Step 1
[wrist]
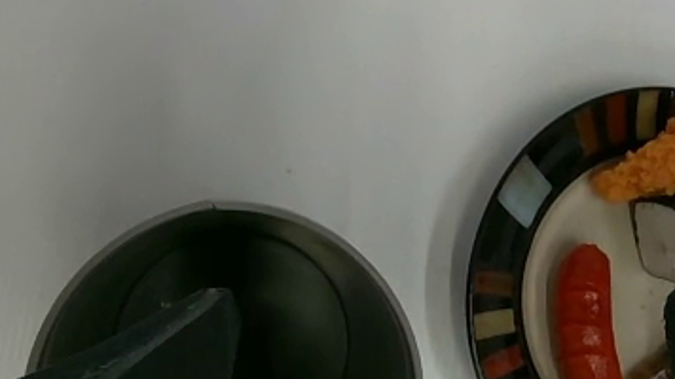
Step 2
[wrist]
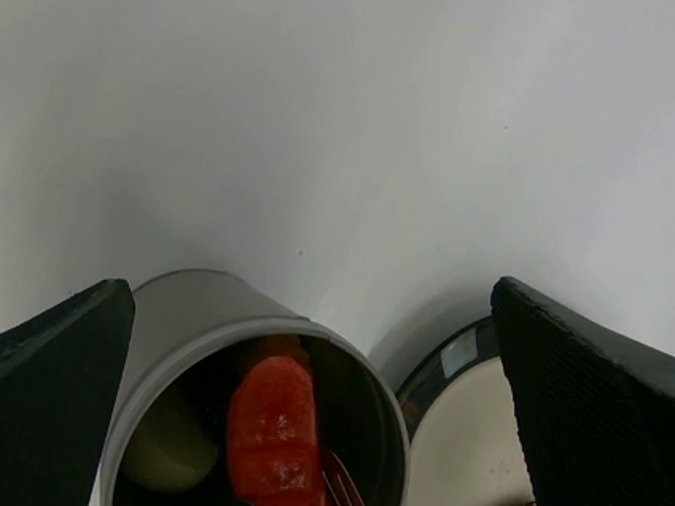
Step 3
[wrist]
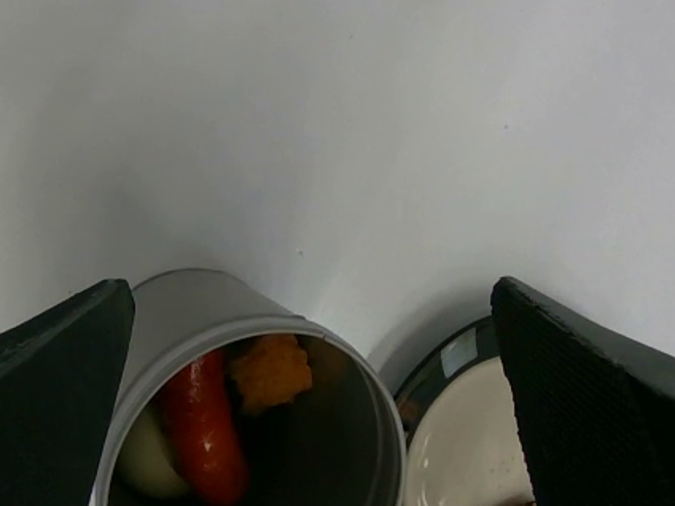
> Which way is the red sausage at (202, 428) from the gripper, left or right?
left
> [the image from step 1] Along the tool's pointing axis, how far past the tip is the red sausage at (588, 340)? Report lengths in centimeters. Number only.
10.1
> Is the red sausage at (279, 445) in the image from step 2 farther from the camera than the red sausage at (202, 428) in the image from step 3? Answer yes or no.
no
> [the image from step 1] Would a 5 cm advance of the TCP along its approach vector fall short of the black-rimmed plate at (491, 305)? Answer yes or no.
yes
